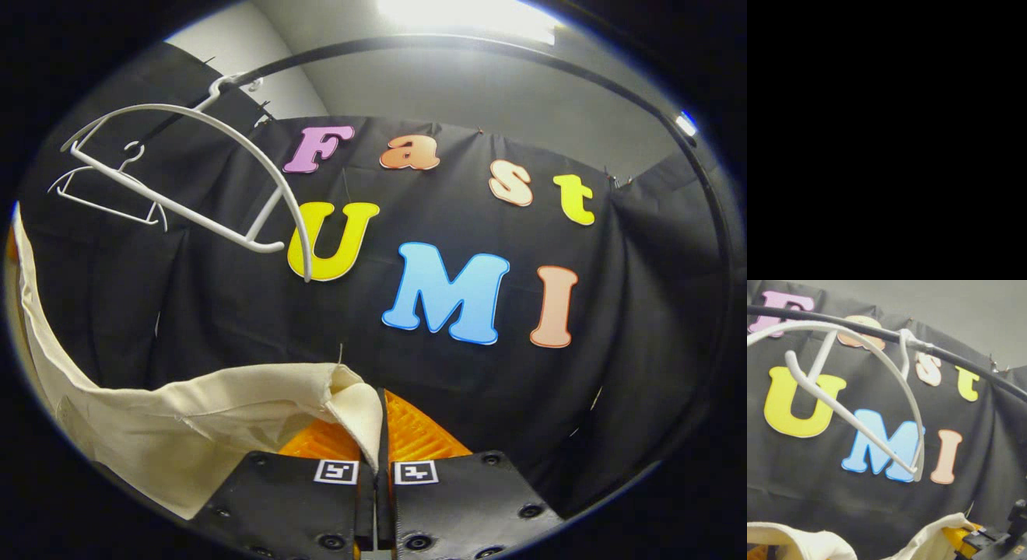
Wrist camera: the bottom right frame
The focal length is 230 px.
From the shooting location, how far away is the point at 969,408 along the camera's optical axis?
112.9cm

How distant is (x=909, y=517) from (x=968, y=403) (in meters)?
0.68

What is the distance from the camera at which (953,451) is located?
41.05 inches

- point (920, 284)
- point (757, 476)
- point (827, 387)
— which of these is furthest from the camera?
point (920, 284)

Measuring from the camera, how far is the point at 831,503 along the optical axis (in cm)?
83.5

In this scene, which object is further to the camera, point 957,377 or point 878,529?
point 957,377

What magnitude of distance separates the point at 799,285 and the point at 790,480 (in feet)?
4.00

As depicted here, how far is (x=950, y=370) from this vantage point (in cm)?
116.3

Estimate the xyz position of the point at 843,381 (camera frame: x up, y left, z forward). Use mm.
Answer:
(200, 192, 1004)

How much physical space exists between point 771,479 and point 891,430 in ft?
1.84

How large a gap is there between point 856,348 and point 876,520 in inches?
35.80

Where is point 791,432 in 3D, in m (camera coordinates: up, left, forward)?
(-0.056, 0.367, 0.814)

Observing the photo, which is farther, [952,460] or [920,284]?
[920,284]

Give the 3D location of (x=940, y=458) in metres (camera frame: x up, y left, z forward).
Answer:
(-0.191, -0.262, 1.025)

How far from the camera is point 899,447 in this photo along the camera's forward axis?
1.01 metres

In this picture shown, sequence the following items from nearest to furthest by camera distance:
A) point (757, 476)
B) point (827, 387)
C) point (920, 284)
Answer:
point (757, 476)
point (827, 387)
point (920, 284)

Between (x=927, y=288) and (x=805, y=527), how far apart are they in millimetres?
2754

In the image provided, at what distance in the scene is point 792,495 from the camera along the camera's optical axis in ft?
2.53

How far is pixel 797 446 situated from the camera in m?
0.81

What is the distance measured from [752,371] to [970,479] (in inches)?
44.09

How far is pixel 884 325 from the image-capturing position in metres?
1.22

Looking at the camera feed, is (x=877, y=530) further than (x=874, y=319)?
No

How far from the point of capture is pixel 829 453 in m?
0.86
